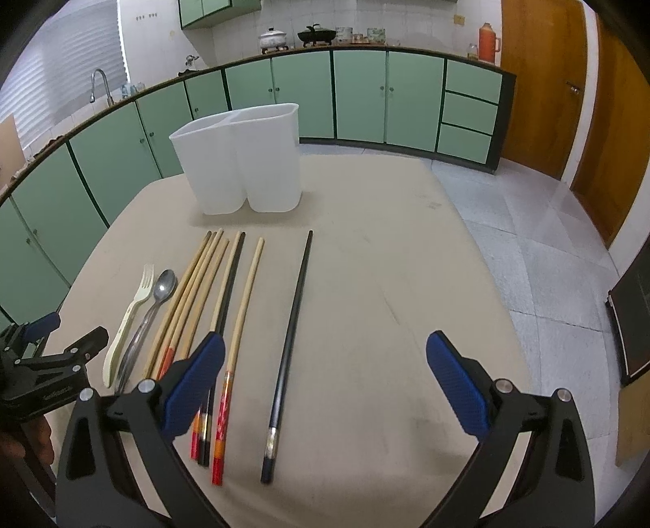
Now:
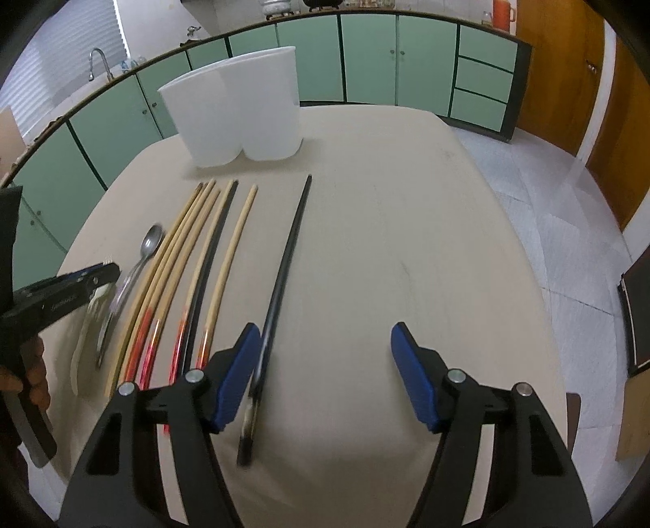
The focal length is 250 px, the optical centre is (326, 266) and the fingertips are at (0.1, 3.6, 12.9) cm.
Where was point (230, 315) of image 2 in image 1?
[249, 357]
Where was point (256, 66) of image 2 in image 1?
[263, 126]
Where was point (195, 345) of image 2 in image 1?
[217, 384]
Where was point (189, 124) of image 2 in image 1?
[198, 173]
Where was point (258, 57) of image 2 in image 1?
[266, 118]
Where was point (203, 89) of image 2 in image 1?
[213, 142]
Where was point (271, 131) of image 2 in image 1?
[276, 186]
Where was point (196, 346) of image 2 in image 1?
[219, 385]
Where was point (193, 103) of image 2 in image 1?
[203, 154]
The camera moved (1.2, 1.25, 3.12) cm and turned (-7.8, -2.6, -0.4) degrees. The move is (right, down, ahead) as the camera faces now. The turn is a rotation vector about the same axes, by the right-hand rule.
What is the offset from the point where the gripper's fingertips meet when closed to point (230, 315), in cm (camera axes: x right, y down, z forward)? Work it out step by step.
Match in image 1: (249, 357)
Lens distortion: small
With the camera's turn undone = (249, 357) rotated by (7.8, 2.6, 0.4) degrees = (263, 319)
Shift in x = 263 - 230 = 33 px
Pixels from centre = 263 - 326 = -63 px
Depth = (focal length * move right - pixels from centre * move ahead) / shift = (250 * 1.2 - (-63) * 3.12) / 33 = (300 - (-196.56)) / 33 = 496.56 / 33 = 15.0 cm
Right of the camera: about -6.2 cm
Down from the camera: about 3.2 cm
Offset = (right, down, depth) - fingertips = (-6.2, 3.2, 15.0) - (0.1, 3.6, 12.9) = (-6.3, -0.4, 2.1) cm
Would closing now pinch that exact spot? no
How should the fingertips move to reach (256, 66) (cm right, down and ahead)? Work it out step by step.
Match in image 1: (263, 126)
Lens distortion: too large to triangulate
Depth by eye: about 16.1 cm
Right of the camera: about -6.2 cm
Down from the camera: about -17.6 cm
Offset = (right, down, depth) - fingertips = (-6.2, -17.6, 16.1) - (0.1, 3.6, 12.9) = (-6.3, -21.2, 3.2) cm
Would closing now pinch that exact spot? no
